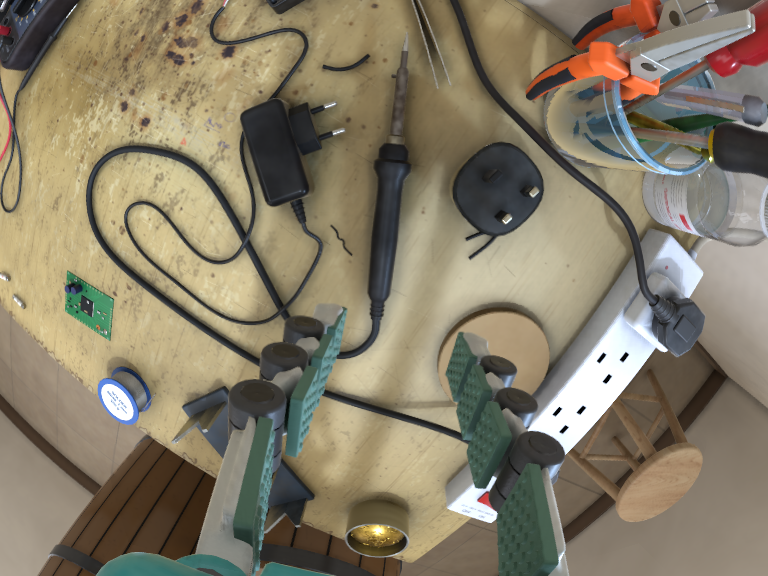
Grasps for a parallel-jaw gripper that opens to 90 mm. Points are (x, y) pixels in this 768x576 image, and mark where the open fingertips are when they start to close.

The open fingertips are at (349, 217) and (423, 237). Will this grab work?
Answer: Yes

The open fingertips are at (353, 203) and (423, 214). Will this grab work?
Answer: Yes

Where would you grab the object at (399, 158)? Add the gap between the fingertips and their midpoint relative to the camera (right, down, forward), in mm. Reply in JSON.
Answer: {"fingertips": [[358, 204], [417, 217]], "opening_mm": 41, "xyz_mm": [3, -52, 251]}

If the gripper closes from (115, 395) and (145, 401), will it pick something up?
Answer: No

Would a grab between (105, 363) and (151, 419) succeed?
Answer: Yes

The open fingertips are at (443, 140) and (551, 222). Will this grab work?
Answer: Yes

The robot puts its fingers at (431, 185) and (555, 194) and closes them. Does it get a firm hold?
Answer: Yes

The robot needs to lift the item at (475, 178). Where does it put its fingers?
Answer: [[485, 250], [504, 125]]

